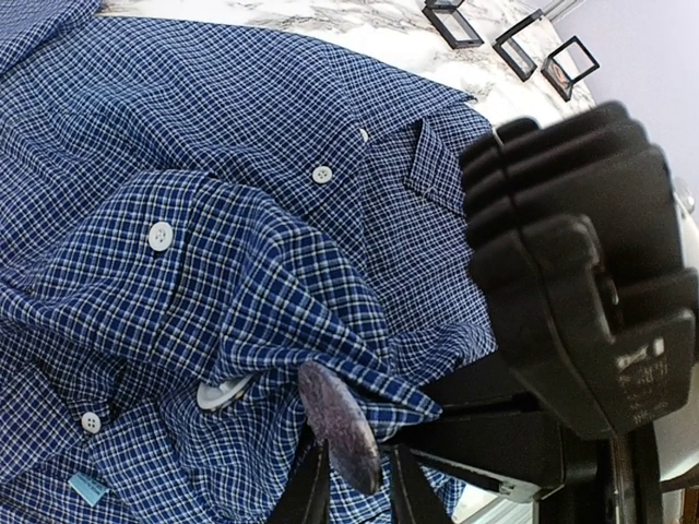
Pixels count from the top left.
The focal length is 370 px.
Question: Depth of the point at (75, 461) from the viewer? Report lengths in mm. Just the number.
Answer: 146

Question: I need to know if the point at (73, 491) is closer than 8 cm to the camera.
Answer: No

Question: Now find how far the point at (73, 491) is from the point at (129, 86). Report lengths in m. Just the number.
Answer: 0.254

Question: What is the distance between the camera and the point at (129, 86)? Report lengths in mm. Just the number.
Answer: 197

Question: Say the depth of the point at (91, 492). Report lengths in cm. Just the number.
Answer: 13.8

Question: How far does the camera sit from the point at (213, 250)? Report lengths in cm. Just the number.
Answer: 14.6

